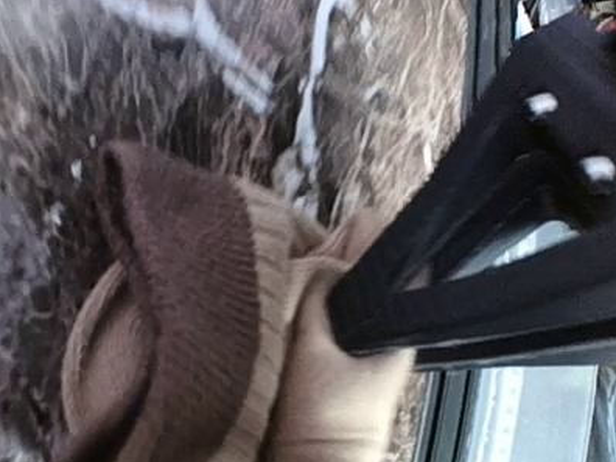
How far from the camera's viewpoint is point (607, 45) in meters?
0.092

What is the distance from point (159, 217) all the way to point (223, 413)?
0.118ft

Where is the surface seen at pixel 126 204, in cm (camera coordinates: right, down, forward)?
(-3.1, -0.5, 8.8)

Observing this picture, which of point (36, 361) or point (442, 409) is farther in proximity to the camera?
point (442, 409)

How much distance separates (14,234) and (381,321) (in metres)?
0.070

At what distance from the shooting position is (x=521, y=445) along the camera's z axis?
291 mm

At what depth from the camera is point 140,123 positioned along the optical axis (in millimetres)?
96

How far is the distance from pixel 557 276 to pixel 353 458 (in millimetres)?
50

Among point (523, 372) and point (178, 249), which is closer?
point (178, 249)

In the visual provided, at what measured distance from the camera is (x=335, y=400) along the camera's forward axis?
3.93 inches

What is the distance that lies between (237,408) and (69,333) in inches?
1.27

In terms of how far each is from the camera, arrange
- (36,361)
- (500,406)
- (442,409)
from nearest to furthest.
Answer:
1. (36,361)
2. (442,409)
3. (500,406)

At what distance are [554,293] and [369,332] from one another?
0.124 ft

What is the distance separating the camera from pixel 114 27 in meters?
0.091

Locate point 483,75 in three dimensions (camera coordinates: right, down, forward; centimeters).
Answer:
(9.0, -8.1, 25.8)

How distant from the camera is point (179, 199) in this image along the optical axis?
0.092 m

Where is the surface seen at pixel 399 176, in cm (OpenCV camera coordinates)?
(3.0, -1.8, 17.7)

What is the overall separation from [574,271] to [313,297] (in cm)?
5.3

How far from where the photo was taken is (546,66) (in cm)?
10.1

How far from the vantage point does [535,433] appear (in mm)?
319

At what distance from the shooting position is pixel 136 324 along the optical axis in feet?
0.281

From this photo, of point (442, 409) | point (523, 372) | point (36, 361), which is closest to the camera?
point (36, 361)

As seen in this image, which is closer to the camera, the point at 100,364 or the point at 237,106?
the point at 100,364
